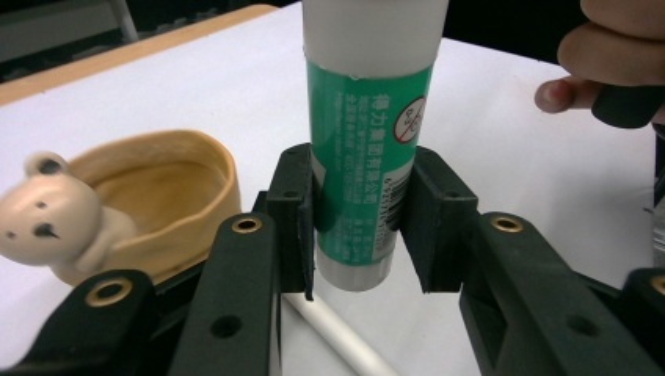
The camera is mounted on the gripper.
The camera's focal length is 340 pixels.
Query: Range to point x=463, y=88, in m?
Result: 0.362 m
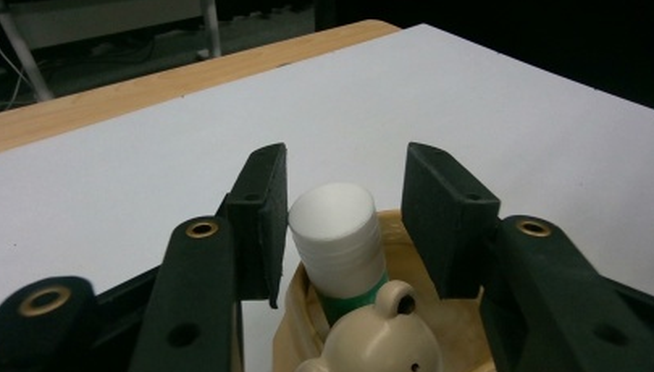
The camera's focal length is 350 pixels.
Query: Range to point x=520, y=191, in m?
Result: 0.277 m
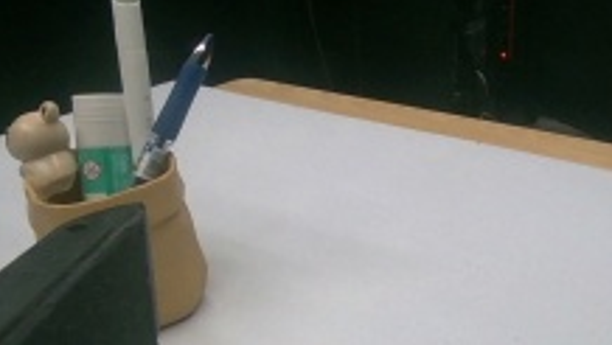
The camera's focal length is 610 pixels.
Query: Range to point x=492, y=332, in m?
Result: 0.272 m
